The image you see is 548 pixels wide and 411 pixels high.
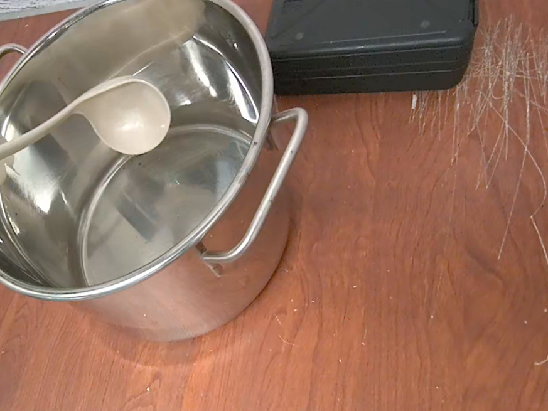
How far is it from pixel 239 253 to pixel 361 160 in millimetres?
242

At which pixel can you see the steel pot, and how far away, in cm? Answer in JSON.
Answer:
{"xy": [194, 293], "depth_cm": 30.4}

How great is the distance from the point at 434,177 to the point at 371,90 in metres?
0.108

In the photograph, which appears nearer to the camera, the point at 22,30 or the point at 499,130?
the point at 499,130

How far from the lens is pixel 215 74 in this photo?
41.2cm

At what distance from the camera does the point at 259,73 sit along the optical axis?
0.310 meters

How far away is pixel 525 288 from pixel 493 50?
22.8cm

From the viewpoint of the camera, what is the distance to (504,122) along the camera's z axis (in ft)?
1.467

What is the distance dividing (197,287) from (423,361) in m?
0.194

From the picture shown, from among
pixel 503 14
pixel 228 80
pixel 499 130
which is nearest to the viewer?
pixel 228 80

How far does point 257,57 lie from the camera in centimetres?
30.8

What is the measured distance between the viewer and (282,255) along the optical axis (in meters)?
0.401

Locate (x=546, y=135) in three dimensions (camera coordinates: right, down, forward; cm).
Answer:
(23.0, -5.2, 43.5)

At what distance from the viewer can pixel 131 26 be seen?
1.300 ft

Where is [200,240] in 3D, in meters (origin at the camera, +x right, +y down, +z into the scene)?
(-0.047, 0.020, 0.256)

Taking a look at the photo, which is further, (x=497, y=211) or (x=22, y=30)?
(x=22, y=30)

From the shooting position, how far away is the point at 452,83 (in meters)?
0.460

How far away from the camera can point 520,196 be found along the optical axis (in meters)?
0.413
